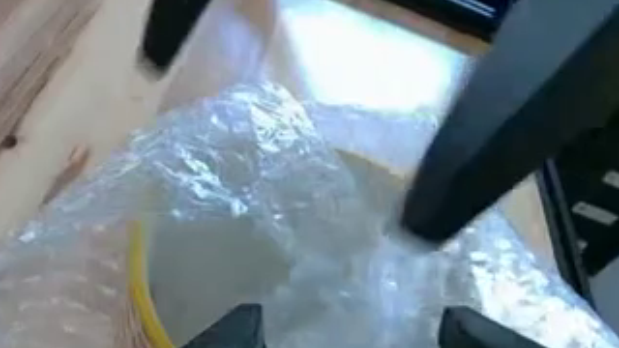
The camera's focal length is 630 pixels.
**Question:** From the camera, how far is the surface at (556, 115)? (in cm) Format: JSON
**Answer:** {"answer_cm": 9.6}

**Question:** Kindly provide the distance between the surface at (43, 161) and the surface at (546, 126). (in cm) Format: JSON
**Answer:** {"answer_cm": 22.5}

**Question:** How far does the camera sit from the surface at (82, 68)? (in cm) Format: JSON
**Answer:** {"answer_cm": 31.8}

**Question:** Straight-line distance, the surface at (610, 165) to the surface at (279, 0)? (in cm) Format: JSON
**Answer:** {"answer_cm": 31.5}

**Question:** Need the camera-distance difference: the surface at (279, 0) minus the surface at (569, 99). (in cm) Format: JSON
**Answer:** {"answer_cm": 35.6}

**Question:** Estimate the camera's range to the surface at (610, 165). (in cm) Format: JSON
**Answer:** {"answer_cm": 54.6}

